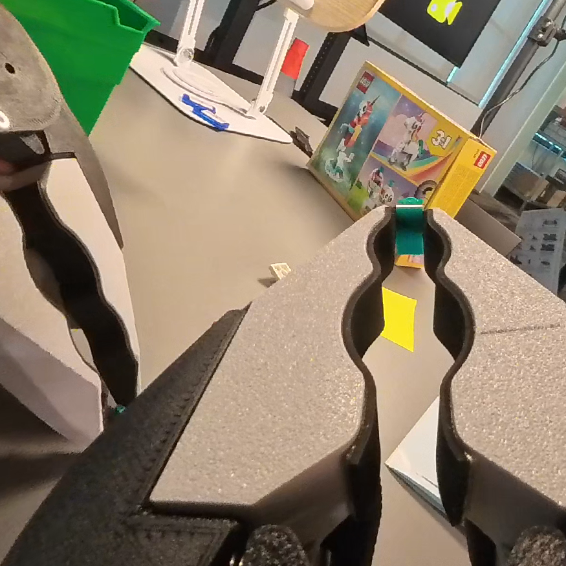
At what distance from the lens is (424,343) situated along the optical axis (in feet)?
1.268

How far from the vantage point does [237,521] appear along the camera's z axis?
68 mm

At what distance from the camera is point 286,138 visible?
26.82 inches

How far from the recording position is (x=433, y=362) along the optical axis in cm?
37.0

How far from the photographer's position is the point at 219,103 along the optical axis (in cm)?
66.1

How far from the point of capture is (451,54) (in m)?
2.157

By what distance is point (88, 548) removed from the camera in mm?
69

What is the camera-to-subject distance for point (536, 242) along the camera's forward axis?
2.310 m

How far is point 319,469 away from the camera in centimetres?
7.0
